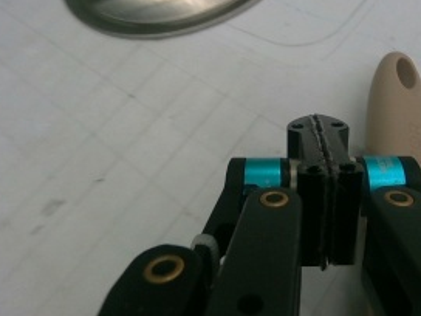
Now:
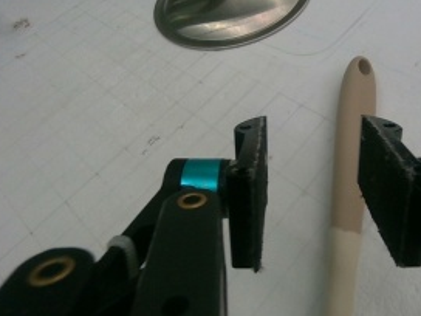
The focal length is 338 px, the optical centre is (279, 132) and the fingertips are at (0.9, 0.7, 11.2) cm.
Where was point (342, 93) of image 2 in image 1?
[372, 114]
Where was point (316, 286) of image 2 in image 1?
out of view
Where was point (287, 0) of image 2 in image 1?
out of view
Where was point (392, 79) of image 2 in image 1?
out of view
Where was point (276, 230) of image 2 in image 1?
out of view
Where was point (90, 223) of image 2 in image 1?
out of view
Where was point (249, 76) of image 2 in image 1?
[211, 85]
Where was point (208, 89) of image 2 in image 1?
[144, 108]
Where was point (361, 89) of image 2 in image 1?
[404, 109]
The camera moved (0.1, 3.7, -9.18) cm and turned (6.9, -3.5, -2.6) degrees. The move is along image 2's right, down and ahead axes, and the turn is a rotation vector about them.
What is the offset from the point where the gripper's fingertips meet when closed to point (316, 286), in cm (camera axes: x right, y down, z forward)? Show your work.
Match in image 1: out of view, so can't triangulate
Estimated depth ≈ 16.2 cm
Right of the camera = (x − centre x) × depth / focal length = (316 − 279) × 16.2 / 338 = 1.8 cm
Down from the camera = (y − centre y) × depth / focal length = (286 − 132) × 16.2 / 338 = 7.4 cm
Offset = (right, down, depth) − fingertips = (1.8, 7.4, 16.2) − (0.9, 0.7, 11.2) = (0.9, 6.7, 5.0) cm
Between the fingers? no
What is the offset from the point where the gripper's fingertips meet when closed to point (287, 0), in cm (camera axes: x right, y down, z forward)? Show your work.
Match in image 1: out of view, so can't triangulate
Estimated depth ≈ 28.2 cm
Right of the camera = (x − centre x) × depth / focal length = (287 − 279) × 28.2 / 338 = 0.7 cm
Down from the camera = (y − centre y) × depth / focal length = (0 − 132) × 28.2 / 338 = -11.0 cm
Offset = (right, down, depth) − fingertips = (0.7, -11.0, 28.2) − (0.9, 0.7, 11.2) = (-0.2, -11.7, 17.0) cm
Between the fingers? no
